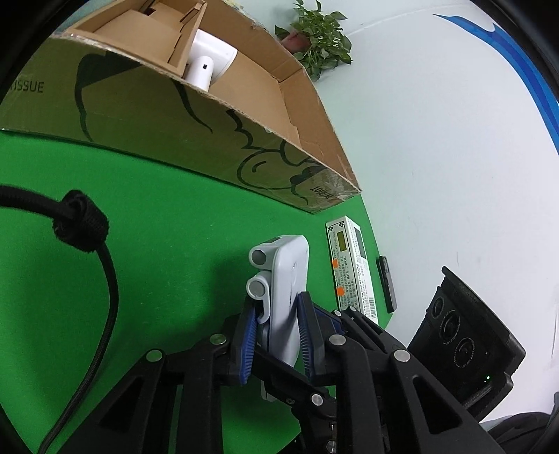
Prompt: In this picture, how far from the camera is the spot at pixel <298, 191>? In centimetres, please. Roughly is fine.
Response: Roughly 22 cm.

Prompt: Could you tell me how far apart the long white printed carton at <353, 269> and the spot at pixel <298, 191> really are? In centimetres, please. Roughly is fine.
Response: I get 13 cm.

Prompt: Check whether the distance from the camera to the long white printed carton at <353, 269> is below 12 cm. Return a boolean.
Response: False

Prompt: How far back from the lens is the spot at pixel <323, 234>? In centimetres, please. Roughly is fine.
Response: The camera is 30 cm from the spot at pixel <323, 234>.

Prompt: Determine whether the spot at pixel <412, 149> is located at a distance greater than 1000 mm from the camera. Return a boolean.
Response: False

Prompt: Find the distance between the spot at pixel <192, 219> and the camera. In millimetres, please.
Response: Looks like 138 mm.

